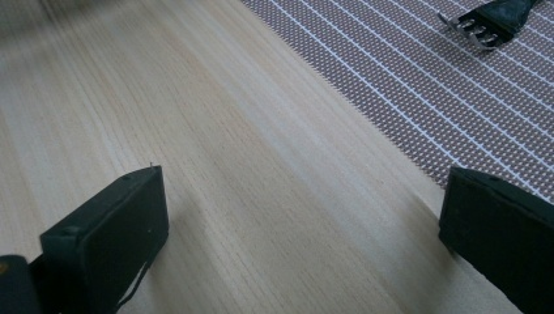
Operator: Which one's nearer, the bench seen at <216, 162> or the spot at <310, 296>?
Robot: The spot at <310, 296>, by the look of it.
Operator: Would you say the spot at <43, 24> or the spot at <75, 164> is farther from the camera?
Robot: That would be the spot at <43, 24>.
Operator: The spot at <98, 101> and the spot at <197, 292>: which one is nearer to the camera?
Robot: Looks like the spot at <197, 292>.
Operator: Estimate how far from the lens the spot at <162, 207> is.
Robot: About 81mm from the camera.
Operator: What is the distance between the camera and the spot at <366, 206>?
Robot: Its depth is about 98mm.
